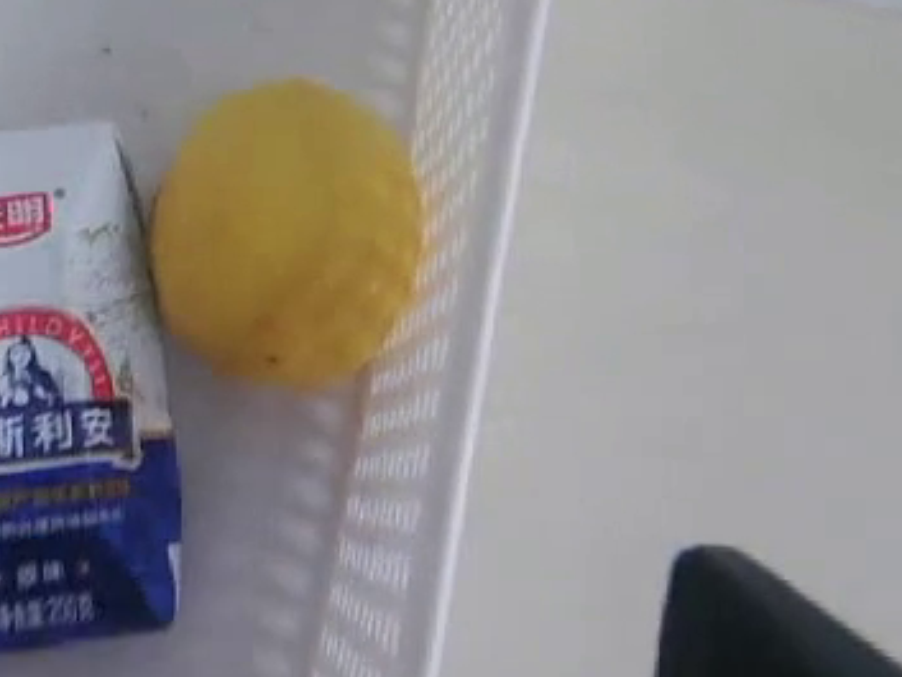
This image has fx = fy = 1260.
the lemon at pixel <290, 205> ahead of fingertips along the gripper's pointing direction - 5.0 in
